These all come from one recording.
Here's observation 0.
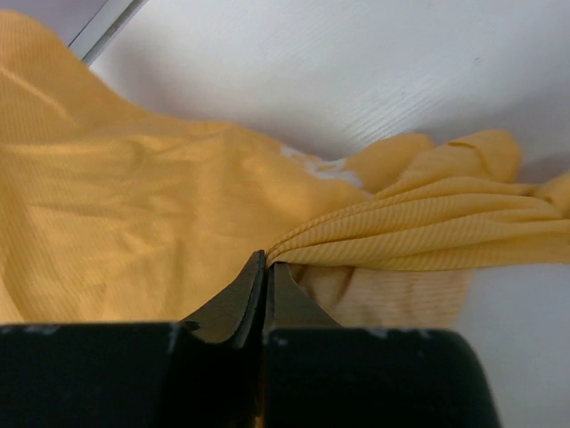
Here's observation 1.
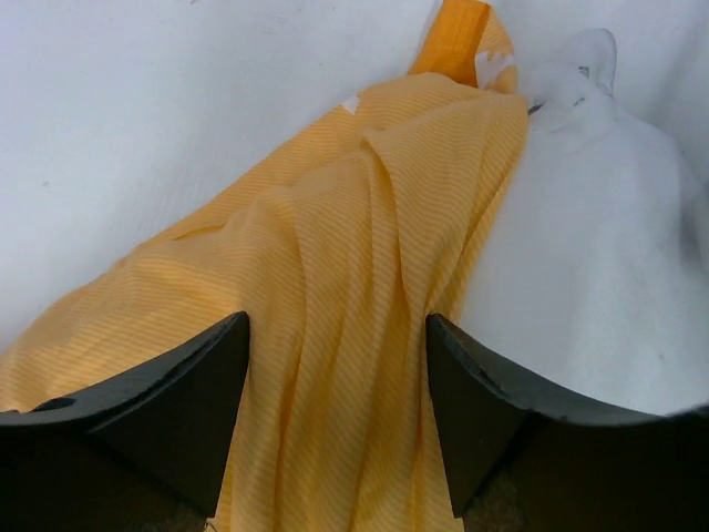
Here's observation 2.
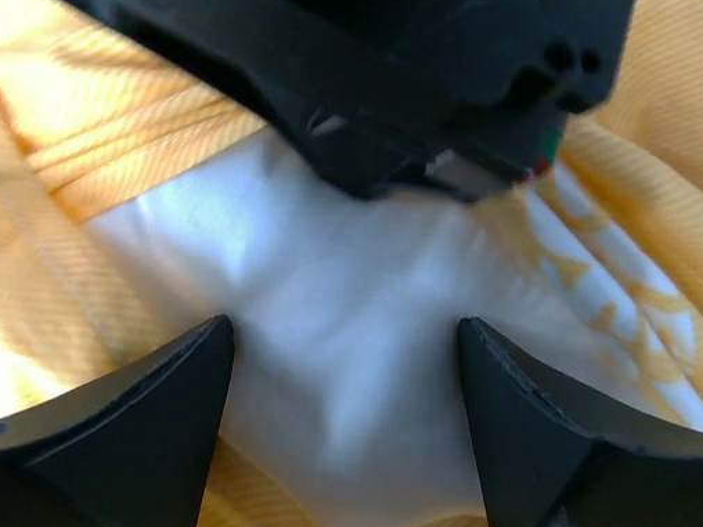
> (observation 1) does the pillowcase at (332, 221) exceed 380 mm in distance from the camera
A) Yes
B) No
B
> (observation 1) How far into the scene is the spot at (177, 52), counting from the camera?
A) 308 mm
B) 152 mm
A
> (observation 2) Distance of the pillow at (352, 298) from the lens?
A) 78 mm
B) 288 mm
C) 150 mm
C
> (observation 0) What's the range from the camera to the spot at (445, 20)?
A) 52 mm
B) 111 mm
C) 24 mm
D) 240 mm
D
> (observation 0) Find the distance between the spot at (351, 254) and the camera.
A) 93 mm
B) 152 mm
B
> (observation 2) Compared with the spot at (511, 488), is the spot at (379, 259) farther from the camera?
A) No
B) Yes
B
